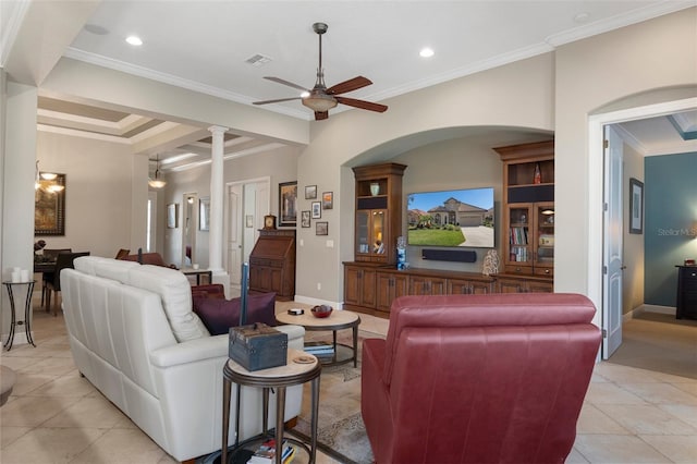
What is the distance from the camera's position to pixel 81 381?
11.1 feet

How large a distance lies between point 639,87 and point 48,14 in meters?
4.86

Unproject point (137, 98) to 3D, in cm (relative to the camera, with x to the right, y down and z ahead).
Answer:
(-266, -169, 519)

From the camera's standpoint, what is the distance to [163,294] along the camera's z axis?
2203mm

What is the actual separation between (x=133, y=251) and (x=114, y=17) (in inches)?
237

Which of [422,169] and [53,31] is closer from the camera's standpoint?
[53,31]

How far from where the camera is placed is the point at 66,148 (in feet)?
26.5

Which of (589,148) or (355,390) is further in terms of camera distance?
(589,148)

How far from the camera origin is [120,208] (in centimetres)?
877

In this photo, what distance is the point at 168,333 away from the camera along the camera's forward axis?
7.07 feet

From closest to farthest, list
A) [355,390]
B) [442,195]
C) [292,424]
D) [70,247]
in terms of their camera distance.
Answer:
[292,424] → [355,390] → [442,195] → [70,247]

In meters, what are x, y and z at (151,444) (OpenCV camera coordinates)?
(-1.14, 1.24, 2.38)

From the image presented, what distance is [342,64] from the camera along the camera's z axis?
499 cm

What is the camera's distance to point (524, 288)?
4746mm

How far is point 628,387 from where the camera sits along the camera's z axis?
3422 mm

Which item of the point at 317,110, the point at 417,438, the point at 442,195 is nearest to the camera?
the point at 417,438

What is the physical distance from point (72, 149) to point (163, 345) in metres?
7.86

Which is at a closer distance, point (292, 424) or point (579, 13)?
point (292, 424)

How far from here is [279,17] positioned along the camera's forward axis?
154 inches

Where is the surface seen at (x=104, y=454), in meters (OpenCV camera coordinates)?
(-1.35, 1.23, 2.27)

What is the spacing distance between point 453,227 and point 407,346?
448cm

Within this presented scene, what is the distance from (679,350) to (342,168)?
16.1 ft

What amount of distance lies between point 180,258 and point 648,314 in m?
11.2
